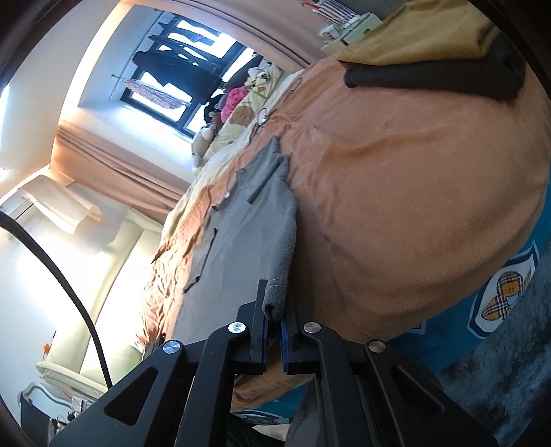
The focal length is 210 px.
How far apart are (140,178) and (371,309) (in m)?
1.923

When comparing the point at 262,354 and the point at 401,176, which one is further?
the point at 401,176

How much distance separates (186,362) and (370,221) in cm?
14.0

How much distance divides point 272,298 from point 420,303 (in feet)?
0.279

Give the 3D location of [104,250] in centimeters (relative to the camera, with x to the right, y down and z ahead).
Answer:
(-130.2, 13.2, 134.4)

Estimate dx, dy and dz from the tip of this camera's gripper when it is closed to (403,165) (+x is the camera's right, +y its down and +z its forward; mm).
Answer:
(96, -87, 12)

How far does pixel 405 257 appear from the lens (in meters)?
0.114

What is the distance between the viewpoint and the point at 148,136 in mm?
1608

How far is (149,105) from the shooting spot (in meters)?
1.848

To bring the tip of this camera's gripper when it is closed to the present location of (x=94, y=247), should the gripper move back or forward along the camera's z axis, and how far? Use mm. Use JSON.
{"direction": "forward", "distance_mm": 1154}

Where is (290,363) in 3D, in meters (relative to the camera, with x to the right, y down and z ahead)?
(0.006, 0.044, 0.066)

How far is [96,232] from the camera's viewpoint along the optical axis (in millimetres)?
1371

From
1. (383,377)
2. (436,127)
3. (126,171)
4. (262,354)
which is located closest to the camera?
(383,377)

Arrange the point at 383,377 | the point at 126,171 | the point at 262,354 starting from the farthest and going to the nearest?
the point at 126,171 > the point at 262,354 > the point at 383,377

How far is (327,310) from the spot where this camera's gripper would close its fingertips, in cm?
4.3

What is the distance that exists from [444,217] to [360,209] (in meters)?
0.070

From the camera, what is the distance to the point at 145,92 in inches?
56.34

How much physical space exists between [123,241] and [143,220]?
1.049ft

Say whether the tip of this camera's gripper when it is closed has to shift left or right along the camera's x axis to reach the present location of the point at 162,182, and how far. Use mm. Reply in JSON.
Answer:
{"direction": "left", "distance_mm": 916}

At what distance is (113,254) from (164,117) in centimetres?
153.3

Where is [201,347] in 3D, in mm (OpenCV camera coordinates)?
(-27, 43, 72)

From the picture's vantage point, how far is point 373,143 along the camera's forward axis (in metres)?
0.176

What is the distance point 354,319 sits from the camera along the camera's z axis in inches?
5.02

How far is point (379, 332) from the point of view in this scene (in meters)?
0.117

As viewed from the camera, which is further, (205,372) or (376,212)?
(376,212)

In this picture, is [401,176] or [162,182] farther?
[162,182]

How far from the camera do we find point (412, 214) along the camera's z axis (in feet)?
0.395
